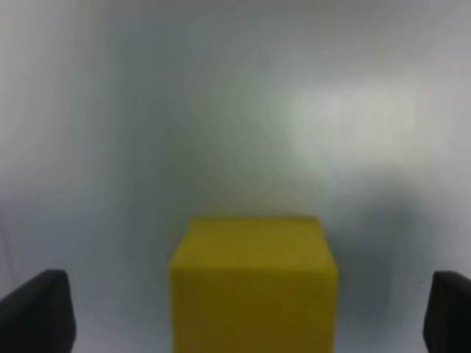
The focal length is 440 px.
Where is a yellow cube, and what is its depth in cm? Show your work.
Position in the image: (254, 282)
Edges: (171, 285), (337, 285)
Size in pixels = 337 − 171 = 166 px
Real size ≈ 4.3 cm
Distance = focal length × real size ÷ size in pixels = 440 × 4.3 ÷ 166 = 11.4 cm
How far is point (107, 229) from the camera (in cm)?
15.1
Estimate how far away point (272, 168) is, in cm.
14.0
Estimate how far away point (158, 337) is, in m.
0.16
